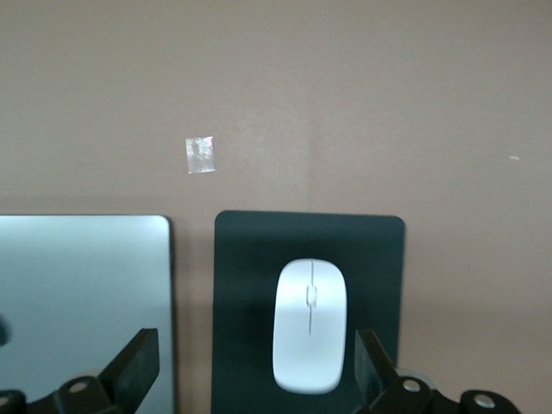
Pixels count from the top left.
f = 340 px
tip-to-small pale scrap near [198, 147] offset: Left 0.058 m, up 0.105 m, forward 0.129 m
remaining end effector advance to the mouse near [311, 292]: 0.106 m
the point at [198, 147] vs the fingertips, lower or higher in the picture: Higher
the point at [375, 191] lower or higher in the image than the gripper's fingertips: Higher
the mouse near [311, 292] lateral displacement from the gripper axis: Right 0.037 m
